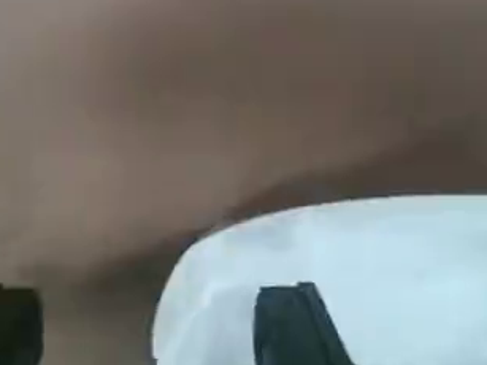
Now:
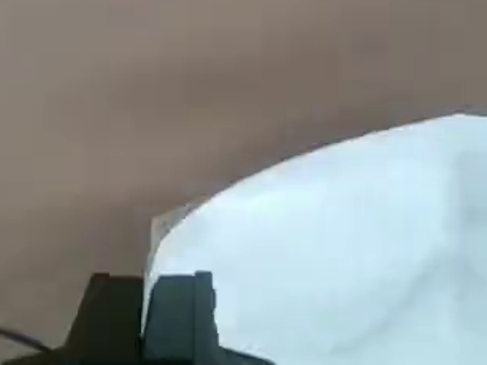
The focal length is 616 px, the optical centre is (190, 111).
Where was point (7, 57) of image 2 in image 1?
out of view
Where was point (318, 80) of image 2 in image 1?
out of view
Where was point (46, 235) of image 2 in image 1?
out of view
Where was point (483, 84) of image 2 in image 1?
out of view
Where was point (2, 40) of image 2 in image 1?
out of view
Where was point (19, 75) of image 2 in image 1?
out of view
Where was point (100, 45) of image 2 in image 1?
out of view
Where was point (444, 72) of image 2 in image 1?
out of view
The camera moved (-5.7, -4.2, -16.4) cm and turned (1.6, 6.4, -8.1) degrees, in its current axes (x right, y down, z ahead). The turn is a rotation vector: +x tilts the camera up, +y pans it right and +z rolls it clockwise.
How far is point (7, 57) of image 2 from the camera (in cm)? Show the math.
In image 1: out of view, so can't triangulate
Depth by eye ~ 29.3 cm
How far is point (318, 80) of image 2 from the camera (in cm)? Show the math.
In image 1: out of view, so can't triangulate
Depth by eye ~ 30.9 cm
